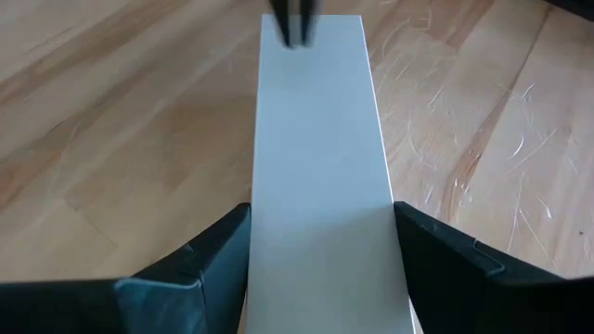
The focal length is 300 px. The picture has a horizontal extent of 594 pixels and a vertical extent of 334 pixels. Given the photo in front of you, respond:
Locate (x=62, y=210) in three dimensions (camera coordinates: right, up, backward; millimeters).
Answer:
(-119, -21, -151)

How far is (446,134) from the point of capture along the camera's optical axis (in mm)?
187

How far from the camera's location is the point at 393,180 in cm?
17.2

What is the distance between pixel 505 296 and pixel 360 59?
106mm

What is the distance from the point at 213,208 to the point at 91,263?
0.061 meters

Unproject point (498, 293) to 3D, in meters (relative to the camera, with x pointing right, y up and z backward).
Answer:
(0.038, -0.024, -0.057)

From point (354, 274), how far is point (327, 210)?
0.021 metres

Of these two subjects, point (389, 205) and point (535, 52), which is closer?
point (389, 205)

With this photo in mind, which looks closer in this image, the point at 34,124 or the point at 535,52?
the point at 34,124

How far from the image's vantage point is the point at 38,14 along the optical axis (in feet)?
0.673

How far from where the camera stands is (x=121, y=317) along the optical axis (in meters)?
0.035

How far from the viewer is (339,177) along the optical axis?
0.104m

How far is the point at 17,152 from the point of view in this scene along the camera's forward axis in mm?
162

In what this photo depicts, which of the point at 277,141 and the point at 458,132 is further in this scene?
the point at 458,132

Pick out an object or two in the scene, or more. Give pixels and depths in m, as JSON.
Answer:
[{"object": "white channel", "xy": [319, 139], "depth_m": 0.112}]

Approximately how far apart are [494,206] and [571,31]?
0.181 m

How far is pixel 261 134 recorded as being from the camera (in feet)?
0.369

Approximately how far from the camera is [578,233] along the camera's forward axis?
167mm
